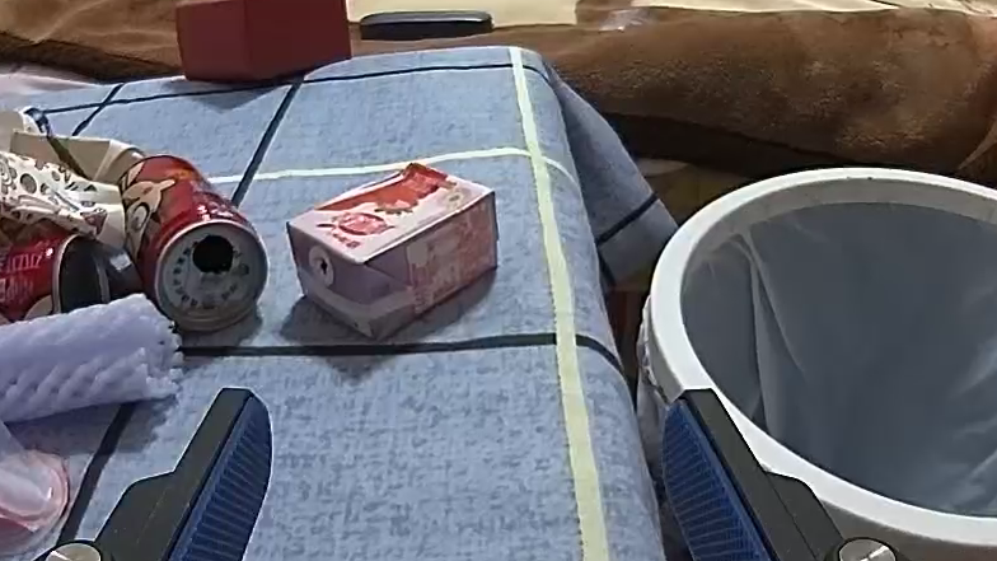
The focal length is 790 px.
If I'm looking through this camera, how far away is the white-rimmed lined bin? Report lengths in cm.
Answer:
about 34.9 centimetres
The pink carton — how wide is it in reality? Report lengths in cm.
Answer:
about 8.4 centimetres
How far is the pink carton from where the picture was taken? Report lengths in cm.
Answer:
about 28.3 centimetres
